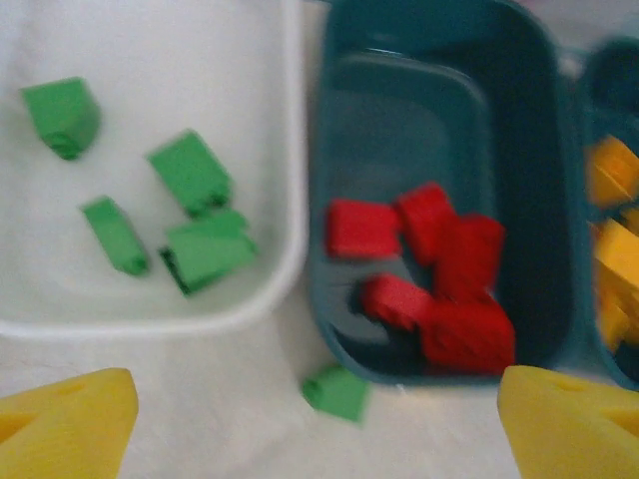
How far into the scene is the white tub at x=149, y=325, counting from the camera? 17.4 centimeters
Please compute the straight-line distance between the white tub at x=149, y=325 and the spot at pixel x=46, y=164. 13.5 centimeters
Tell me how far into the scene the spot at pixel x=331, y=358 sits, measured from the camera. 25.5 centimeters
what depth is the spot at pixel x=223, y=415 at 23.4 centimeters
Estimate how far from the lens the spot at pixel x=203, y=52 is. 26.3 centimeters
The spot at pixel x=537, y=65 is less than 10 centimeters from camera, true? no
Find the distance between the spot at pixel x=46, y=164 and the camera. 23.3 centimeters
